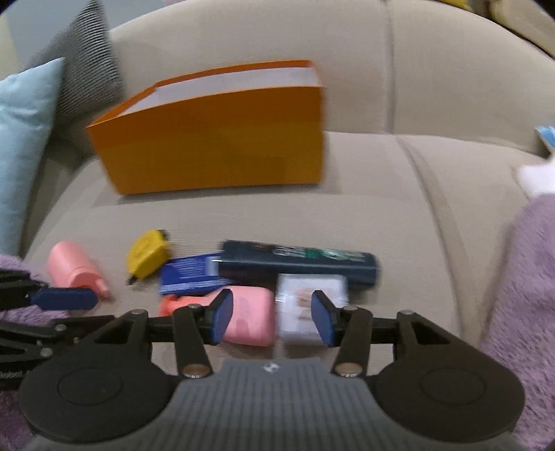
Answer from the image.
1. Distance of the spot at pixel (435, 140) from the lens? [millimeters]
344mm
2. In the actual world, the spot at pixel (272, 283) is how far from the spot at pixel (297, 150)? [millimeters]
145mm
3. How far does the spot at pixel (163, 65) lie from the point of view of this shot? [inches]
15.1in
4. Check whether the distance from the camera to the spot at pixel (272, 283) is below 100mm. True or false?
false
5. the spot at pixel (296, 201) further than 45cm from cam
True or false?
false
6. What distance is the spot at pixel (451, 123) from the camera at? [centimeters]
38.3cm
